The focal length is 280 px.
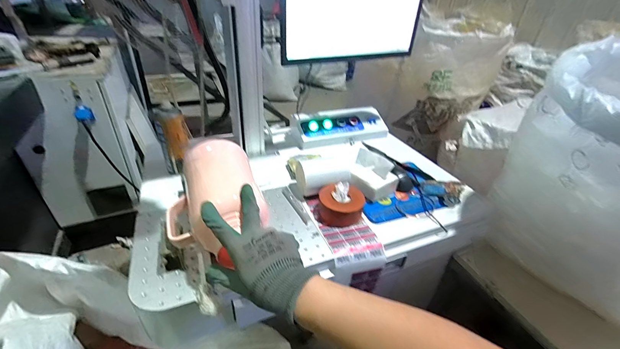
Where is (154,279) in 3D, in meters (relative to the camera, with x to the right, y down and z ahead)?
(-0.252, 0.170, 0.459)

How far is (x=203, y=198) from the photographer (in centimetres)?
46.5

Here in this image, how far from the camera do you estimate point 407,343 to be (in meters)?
0.286

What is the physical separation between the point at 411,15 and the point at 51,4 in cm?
225.1

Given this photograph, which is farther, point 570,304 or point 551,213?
point 570,304

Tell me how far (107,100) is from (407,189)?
3.686ft

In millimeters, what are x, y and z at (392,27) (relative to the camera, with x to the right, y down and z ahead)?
(277, -497, 957)

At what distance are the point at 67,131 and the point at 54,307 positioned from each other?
2.063ft

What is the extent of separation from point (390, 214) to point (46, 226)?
1.252 meters

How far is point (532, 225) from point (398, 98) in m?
0.809

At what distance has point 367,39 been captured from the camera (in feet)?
3.568

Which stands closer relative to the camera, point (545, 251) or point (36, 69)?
point (545, 251)

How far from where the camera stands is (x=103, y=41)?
53.35 inches

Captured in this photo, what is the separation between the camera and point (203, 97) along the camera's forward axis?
6.063 ft

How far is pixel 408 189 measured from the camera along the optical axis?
719mm

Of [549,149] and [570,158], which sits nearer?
[570,158]

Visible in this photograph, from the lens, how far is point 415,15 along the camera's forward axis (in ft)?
2.748

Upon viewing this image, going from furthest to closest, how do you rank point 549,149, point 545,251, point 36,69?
point 36,69 → point 545,251 → point 549,149

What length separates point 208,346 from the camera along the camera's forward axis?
2.243 feet

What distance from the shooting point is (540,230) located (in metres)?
0.587

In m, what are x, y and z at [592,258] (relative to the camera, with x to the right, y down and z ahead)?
(0.525, 0.157, 0.527)

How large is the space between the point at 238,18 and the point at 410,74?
843mm

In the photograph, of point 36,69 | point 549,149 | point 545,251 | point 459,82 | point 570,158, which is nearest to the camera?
point 570,158
